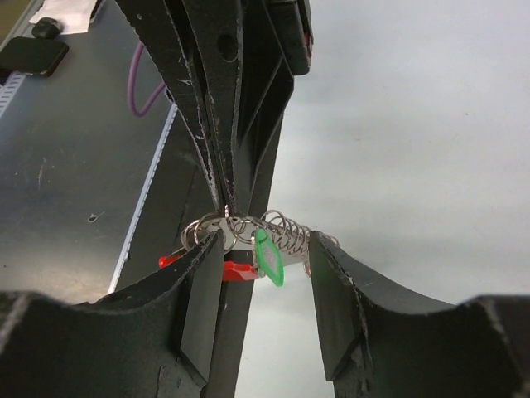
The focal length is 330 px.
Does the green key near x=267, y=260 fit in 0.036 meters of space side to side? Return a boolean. true
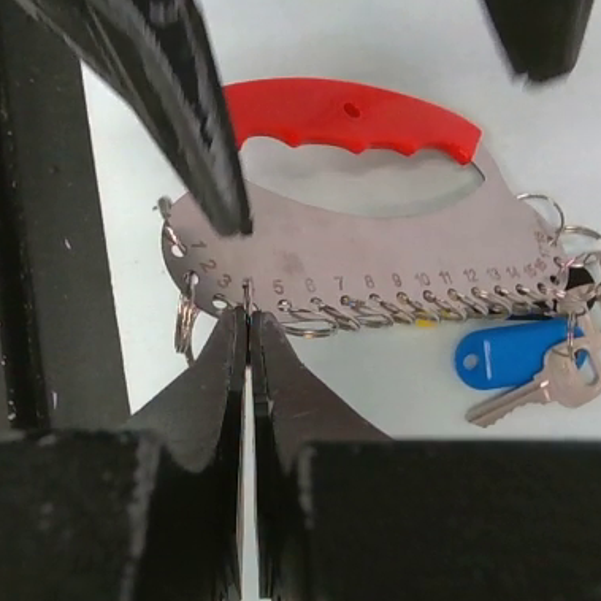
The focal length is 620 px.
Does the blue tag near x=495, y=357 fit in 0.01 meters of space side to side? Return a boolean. false
